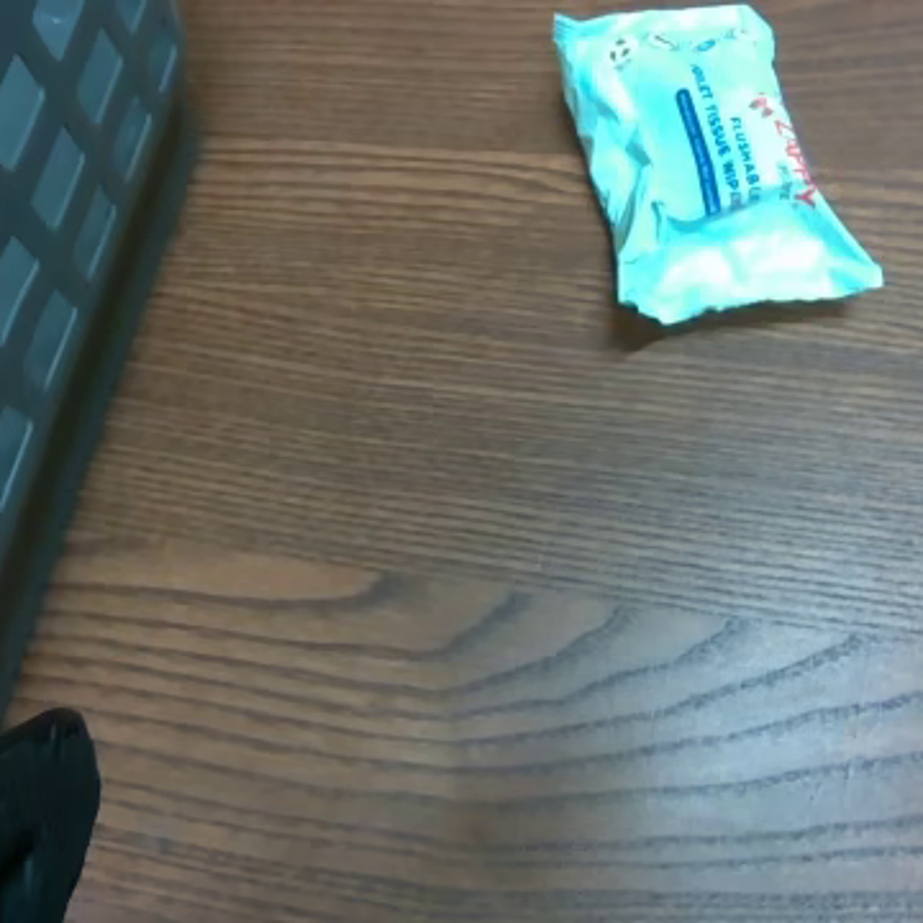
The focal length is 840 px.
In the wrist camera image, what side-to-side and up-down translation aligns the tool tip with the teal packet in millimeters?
63 mm to the right / 25 mm up
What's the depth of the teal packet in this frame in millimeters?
250 mm
